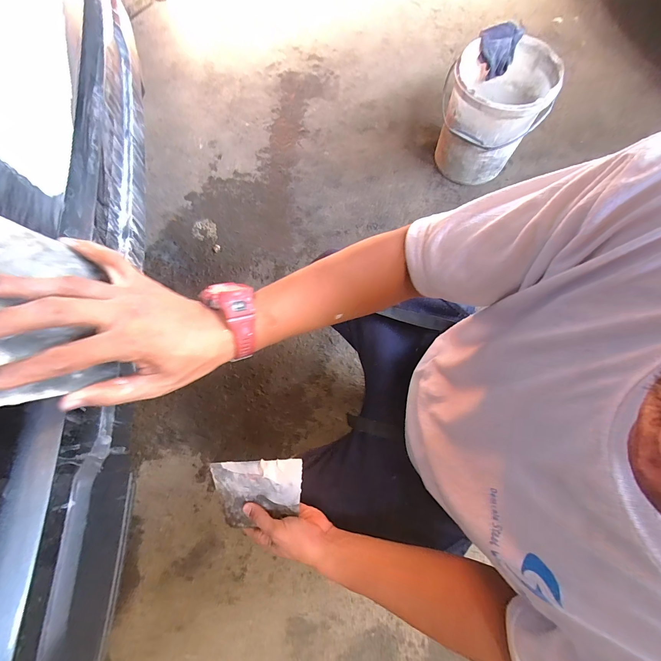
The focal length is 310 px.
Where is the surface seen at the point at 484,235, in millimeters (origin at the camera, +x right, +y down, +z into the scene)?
(138, -86, 276)

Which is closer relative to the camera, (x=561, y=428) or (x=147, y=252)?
(x=561, y=428)

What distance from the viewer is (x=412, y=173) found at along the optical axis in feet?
3.721

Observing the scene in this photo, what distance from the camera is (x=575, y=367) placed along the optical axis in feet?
0.743

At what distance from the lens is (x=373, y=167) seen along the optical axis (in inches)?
45.57

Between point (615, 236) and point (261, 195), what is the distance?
3.683ft

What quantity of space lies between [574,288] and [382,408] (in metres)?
0.417

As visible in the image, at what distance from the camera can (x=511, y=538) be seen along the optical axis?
0.915 feet

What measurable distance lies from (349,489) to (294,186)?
1.039 metres

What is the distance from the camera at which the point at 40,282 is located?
0.226m

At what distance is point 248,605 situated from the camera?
29.50 inches

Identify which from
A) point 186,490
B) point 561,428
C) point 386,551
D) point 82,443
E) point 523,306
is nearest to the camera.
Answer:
point 561,428

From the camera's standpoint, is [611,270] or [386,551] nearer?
[611,270]

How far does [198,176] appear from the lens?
119.6 centimetres

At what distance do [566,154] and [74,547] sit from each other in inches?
60.23

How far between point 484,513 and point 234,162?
4.377 feet

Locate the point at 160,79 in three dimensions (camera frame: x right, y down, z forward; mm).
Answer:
(-742, -1094, 1339)

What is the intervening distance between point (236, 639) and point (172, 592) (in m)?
0.192

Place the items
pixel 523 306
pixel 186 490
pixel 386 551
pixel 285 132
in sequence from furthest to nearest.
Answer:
1. pixel 285 132
2. pixel 186 490
3. pixel 386 551
4. pixel 523 306

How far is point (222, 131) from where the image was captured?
1.234m

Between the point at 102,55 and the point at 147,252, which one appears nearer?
the point at 102,55

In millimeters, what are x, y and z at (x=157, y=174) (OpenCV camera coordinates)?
(-674, -605, 1191)

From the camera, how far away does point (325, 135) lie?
1.202 meters
